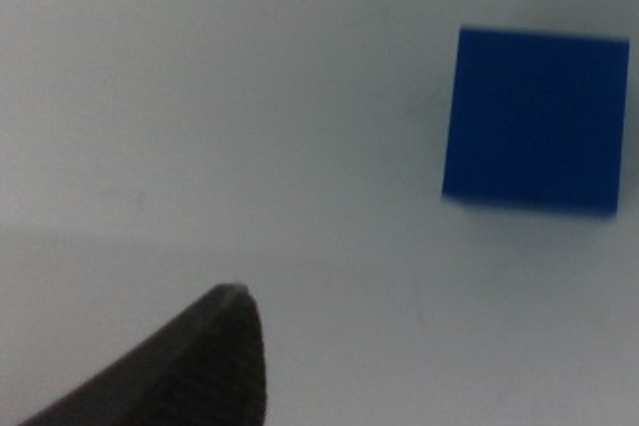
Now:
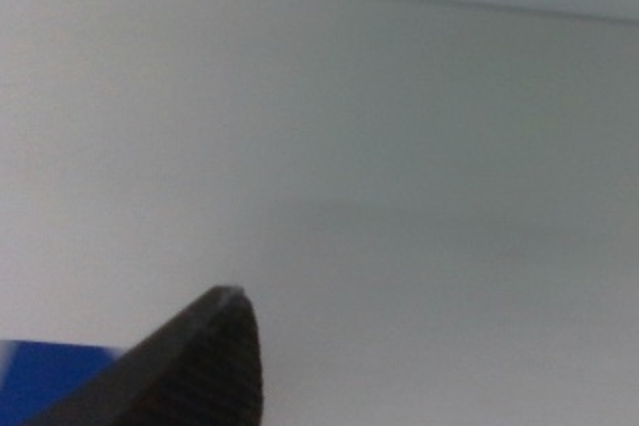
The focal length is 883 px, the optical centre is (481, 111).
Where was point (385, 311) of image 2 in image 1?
[299, 296]
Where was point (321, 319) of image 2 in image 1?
hidden
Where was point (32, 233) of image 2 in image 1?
out of view
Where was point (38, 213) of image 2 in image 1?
out of view
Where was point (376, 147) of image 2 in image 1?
out of view
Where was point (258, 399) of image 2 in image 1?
on the gripper
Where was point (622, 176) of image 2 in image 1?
out of view
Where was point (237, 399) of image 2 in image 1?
on the gripper
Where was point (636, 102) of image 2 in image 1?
out of view
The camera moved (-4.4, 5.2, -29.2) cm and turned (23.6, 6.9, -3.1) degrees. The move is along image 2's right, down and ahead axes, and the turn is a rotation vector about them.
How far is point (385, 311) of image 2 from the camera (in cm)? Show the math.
Match in image 1: (299, 296)
Lens distortion: small
With the camera's turn undone = (299, 296) rotated by (-23.6, -6.9, 3.1) degrees = (110, 740)
Shift in y = 740 - 311 = 429 px
Pixels from centre = 740 - 111 = 629 px
Depth = (focal length * move down - pixels from centre * move ahead) / shift = (883 * 5.2 - 629 * (-29.2)) / 429 = (4591.6 - (-18366.8)) / 429 = 22958.4 / 429 = 53.5 cm
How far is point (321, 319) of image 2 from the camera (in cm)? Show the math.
Match in image 1: hidden, so can't triangulate
Depth by eye ~ 53.1 cm
